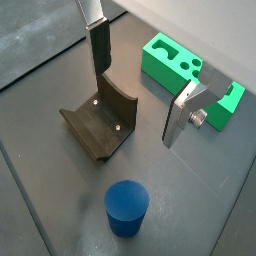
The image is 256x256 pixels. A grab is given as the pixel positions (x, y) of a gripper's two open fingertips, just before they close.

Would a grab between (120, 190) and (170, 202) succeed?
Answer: No

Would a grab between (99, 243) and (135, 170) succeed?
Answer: Yes

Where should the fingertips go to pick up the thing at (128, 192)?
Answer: [[112, 174], [145, 247]]

